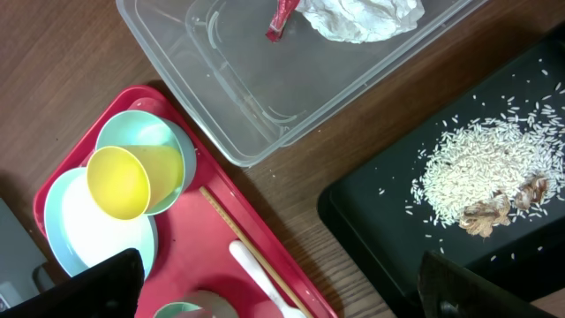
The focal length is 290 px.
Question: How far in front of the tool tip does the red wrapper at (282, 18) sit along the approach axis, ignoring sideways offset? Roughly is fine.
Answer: 0.25 m

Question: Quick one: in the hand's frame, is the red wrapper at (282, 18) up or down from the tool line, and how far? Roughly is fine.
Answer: 0.08 m up

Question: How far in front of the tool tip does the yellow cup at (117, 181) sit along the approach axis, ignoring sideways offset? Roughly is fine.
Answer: 0.19 m

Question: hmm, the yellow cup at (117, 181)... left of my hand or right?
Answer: left

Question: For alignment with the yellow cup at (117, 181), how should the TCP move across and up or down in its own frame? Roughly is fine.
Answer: 0.17 m left, then 0.07 m down

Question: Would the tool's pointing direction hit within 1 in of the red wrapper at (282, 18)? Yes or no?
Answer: no

